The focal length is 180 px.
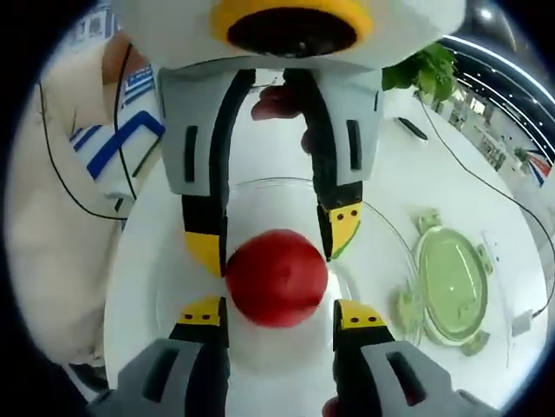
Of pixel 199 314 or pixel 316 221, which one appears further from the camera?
pixel 316 221

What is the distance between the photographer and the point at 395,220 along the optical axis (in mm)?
200

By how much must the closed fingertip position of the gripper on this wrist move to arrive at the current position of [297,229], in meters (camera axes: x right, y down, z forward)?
(-0.001, -0.040, 0.060)

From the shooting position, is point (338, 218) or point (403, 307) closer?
point (338, 218)

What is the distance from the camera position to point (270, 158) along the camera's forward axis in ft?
0.86

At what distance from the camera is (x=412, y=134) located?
0.38 metres

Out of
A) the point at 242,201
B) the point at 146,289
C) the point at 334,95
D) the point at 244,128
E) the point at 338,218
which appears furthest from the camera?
the point at 244,128

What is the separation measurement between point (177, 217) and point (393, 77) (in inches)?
19.88

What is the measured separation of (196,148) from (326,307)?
14.9cm

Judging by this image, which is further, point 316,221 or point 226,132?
point 316,221

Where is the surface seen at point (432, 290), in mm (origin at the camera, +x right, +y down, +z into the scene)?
(158, 83, 142)

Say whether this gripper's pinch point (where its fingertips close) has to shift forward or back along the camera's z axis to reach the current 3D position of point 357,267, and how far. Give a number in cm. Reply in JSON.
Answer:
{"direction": "forward", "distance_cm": 3.6}

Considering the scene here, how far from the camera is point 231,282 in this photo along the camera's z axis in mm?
106

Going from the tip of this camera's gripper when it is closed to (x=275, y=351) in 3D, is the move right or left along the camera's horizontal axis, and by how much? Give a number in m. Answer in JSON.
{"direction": "left", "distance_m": 0.021}

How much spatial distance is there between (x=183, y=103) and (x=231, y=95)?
0.02 metres

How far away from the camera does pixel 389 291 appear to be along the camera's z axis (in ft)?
0.48

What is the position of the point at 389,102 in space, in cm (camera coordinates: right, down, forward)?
(28.0, -30.9, 37.8)

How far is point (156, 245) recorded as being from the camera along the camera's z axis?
16.4 centimetres

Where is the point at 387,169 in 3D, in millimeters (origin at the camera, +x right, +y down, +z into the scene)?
(162, -73, 263)

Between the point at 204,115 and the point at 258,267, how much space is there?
8.3 cm

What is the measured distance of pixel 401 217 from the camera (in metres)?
0.20

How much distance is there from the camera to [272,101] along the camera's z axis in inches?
3.75

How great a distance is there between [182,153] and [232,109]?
0.104 feet

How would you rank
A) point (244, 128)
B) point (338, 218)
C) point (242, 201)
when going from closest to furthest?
point (338, 218), point (242, 201), point (244, 128)

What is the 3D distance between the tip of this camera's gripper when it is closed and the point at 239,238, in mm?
84

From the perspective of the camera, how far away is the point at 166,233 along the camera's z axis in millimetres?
175

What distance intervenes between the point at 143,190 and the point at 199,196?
215 millimetres
